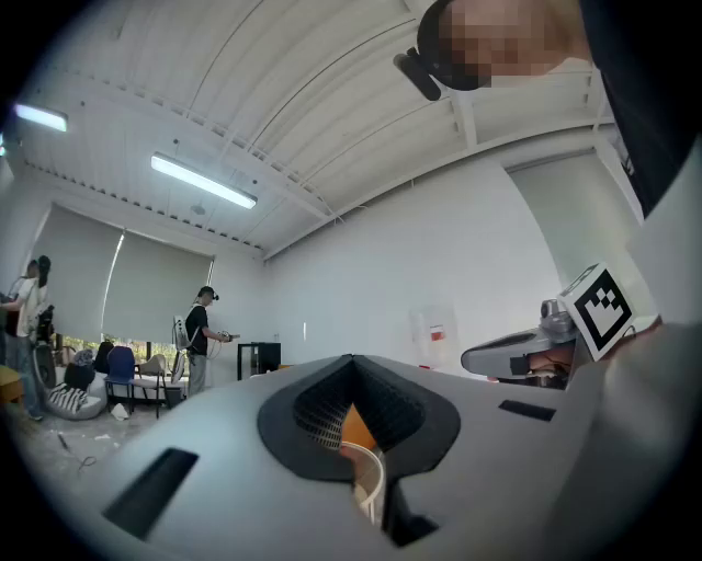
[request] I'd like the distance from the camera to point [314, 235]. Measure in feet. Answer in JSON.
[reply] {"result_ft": 9.5}
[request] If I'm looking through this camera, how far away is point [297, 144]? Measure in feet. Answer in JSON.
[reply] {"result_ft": 4.8}
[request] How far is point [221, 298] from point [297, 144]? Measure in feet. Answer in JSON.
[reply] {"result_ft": 10.0}
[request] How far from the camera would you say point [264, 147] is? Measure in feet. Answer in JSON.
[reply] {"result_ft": 4.7}
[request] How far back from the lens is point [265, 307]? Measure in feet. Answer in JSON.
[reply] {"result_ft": 11.3}
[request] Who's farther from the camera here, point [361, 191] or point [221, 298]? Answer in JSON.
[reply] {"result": "point [221, 298]"}
